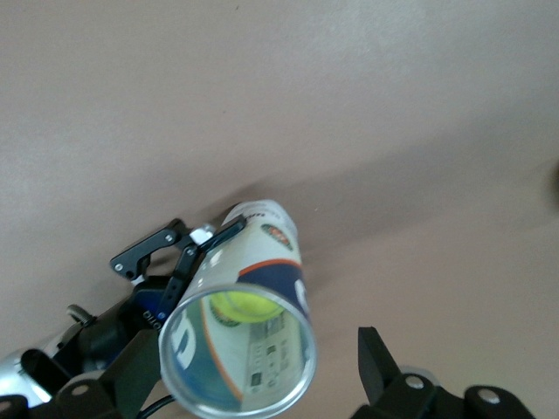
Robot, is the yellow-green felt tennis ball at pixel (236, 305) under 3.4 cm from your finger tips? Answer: no
